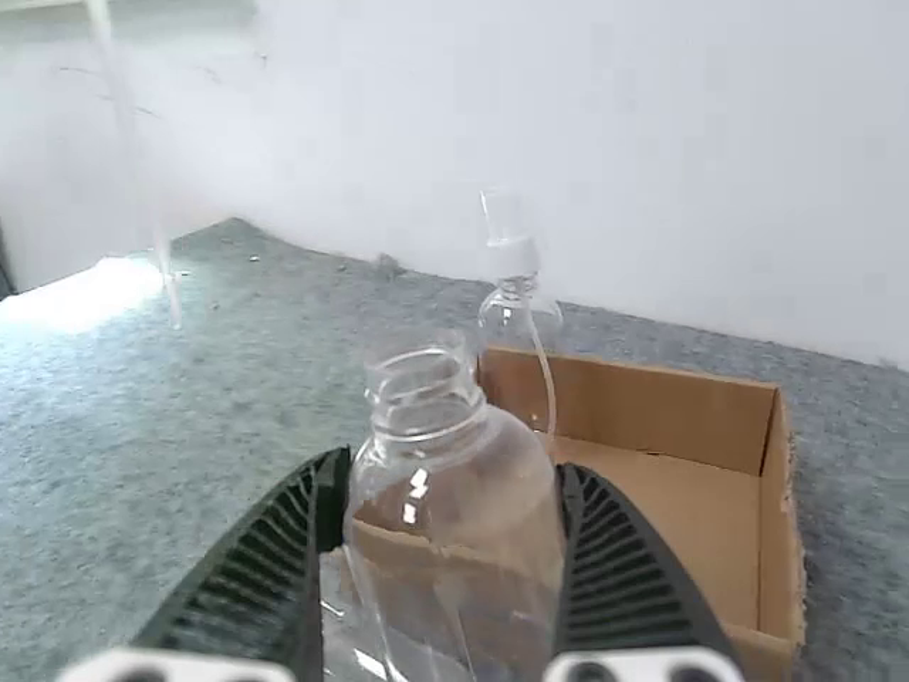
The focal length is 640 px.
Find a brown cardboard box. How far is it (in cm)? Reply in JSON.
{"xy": [692, 446], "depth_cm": 32.4}
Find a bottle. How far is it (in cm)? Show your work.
Location: (452, 519)
Opposite edges: (348, 507), (558, 507)
Span in pixels = 558 - 348 = 210 px
True span ≈ 3.8 cm
Distance from the camera = focal length · true span / span in pixels = 640 · 3.8 / 210 = 11.6 cm
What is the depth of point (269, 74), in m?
0.58
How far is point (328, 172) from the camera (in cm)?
59.3
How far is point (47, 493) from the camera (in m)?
0.33
